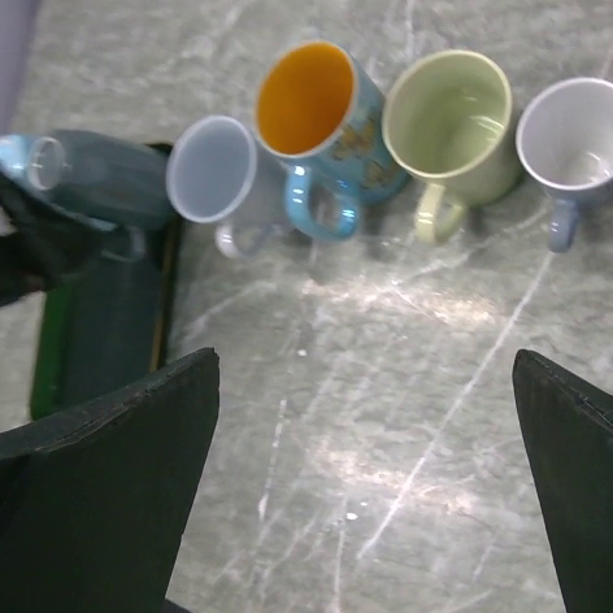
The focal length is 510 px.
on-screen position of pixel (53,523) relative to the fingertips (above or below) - Below
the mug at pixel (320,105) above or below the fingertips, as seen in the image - Above
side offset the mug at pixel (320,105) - Left 4.5 cm
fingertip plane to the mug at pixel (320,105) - 27.6 cm
